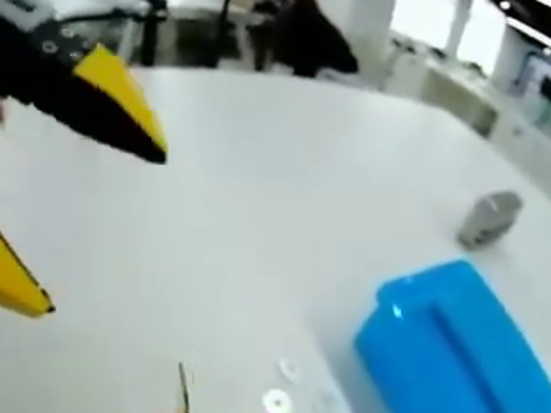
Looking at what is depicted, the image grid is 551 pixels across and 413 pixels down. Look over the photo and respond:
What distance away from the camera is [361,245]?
34.3 cm

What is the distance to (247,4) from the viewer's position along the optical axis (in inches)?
83.33

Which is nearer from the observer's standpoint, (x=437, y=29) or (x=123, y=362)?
(x=123, y=362)

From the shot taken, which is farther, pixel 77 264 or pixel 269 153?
pixel 269 153

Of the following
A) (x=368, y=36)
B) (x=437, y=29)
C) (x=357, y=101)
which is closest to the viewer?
(x=357, y=101)

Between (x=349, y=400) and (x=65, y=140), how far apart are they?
383 mm

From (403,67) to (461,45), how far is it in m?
2.90

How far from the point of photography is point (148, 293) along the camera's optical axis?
0.23 meters

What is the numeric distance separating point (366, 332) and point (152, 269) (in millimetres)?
159

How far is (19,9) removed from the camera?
91mm

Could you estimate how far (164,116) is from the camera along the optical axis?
1.496ft

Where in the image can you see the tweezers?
[182,398]

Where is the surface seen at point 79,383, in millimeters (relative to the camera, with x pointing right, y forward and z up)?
(-106, 162, -100)

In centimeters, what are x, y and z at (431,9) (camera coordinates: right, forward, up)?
(241.6, 431.1, 281.5)

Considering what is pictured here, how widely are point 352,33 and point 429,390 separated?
384.6 centimetres

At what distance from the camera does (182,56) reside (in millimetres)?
2420

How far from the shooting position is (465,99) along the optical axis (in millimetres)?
2992

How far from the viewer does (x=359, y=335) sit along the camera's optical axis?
0.785ft
